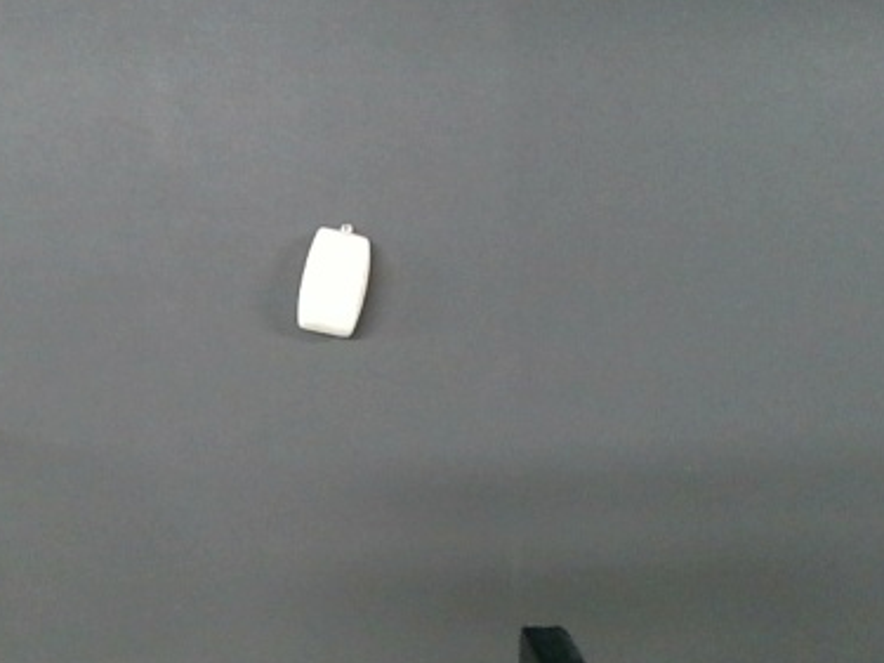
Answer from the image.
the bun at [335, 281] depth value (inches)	21.2
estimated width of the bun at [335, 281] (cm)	3.9
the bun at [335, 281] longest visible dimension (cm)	6.7
